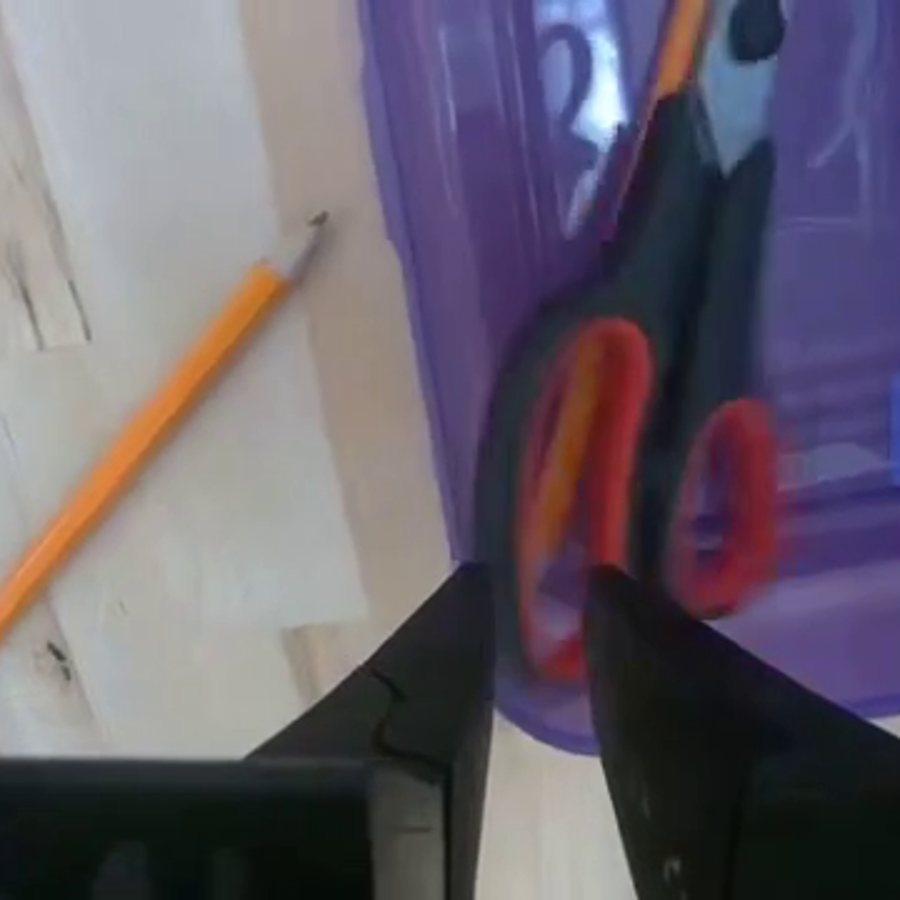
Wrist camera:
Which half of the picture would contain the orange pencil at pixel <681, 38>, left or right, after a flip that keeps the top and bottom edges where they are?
left

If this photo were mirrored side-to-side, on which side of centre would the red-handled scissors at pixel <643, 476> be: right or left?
left

